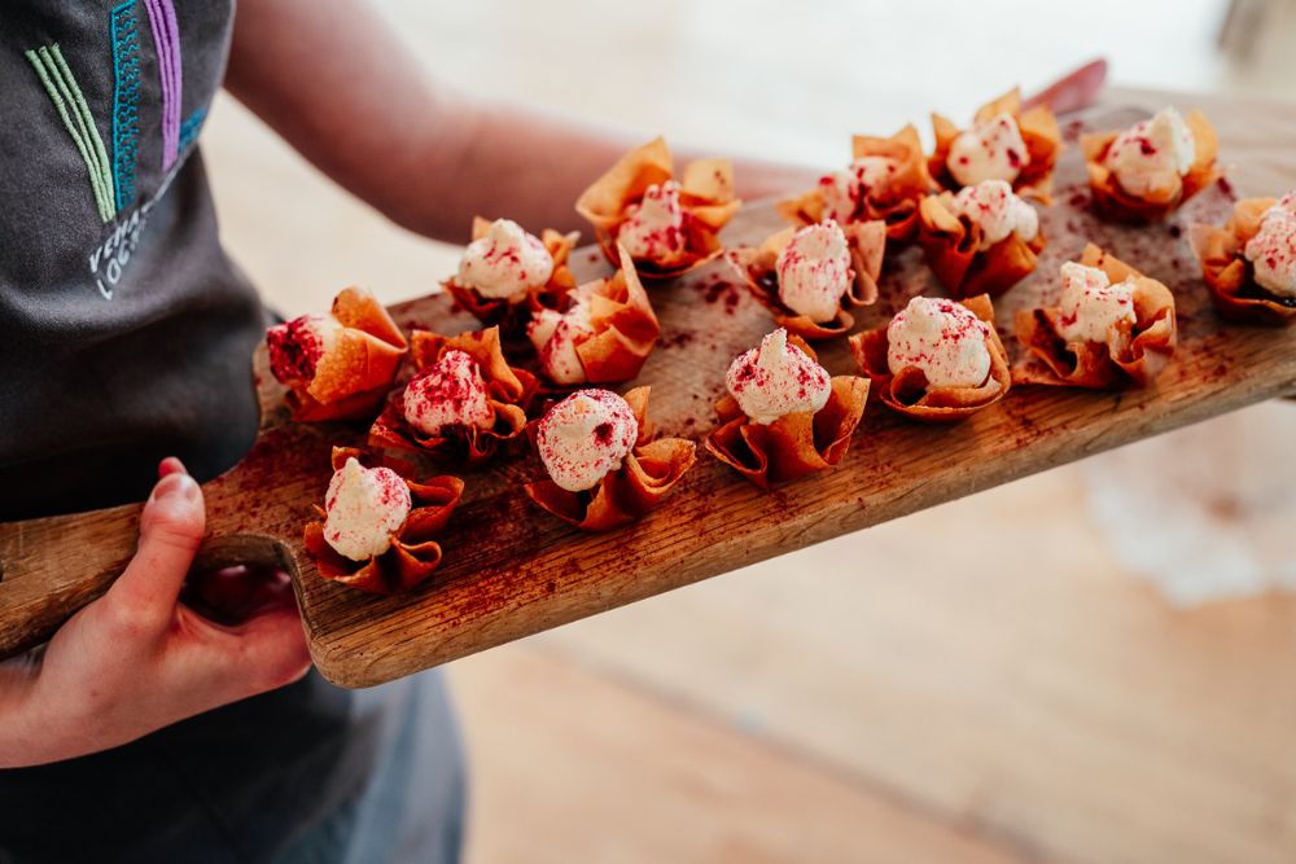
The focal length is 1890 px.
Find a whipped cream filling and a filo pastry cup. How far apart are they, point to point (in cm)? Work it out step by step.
Whipped cream filling: pixel (586, 438), depth: about 58.4 cm
Filo pastry cup: pixel (621, 481), depth: about 59.1 cm
Difference across the image: about 1.7 cm
Depth difference = 59.1 - 58.4 = 0.7 cm
Total distance = sqrt(difference across the image^2 + depth difference^2) = sqrt(1.7^2 + 0.7^2) = 1.8 cm
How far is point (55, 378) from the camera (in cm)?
59.7
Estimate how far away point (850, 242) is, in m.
0.659
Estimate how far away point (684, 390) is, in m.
0.637
